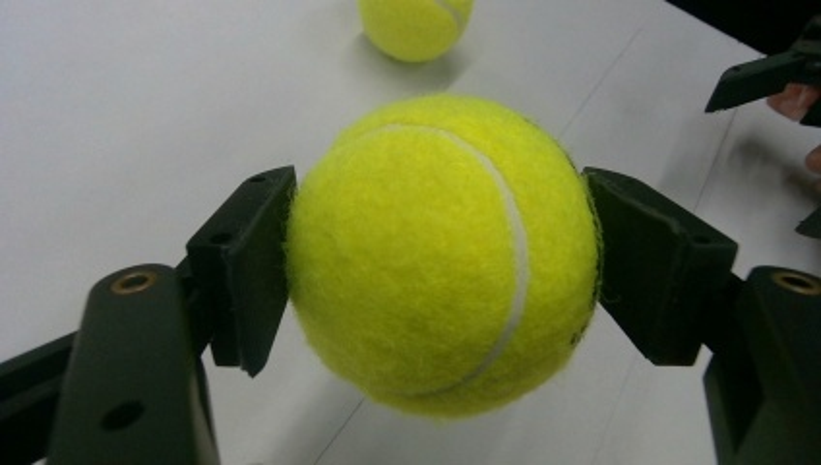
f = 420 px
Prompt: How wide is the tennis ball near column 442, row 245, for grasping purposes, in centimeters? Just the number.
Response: 6.6

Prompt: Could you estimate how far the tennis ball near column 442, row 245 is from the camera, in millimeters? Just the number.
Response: 76

